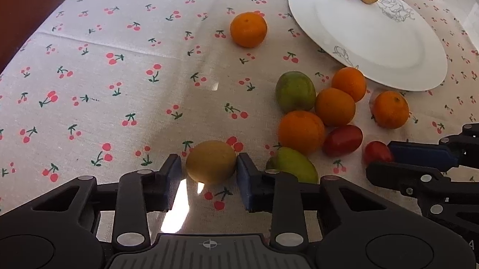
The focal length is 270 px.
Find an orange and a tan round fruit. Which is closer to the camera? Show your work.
Orange: pixel (247, 27), depth ≈ 22.6 cm
Tan round fruit: pixel (211, 161), depth ≈ 14.7 cm
Depths: 14.7 < 22.6
Closer: tan round fruit
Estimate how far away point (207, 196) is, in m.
0.158
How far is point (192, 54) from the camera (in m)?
0.229
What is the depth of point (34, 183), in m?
0.153
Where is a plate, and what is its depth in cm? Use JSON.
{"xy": [383, 38], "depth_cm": 25.3}
